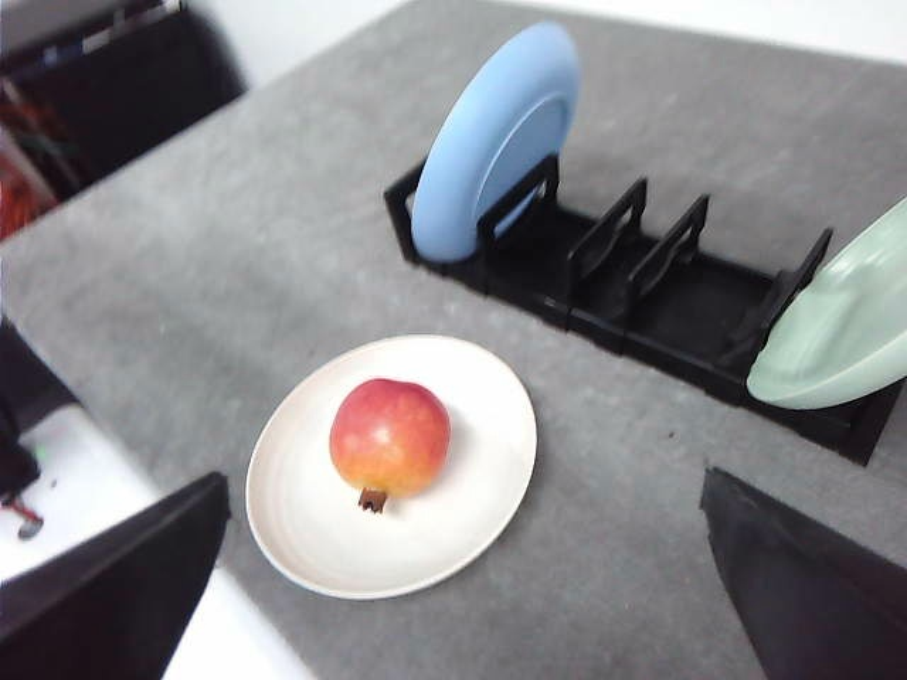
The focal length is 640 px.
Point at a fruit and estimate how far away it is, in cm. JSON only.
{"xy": [390, 438], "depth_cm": 39.1}
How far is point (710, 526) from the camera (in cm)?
10.4
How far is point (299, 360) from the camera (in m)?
0.55
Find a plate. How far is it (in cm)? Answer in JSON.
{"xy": [482, 496], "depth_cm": 42.3}
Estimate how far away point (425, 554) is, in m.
0.40
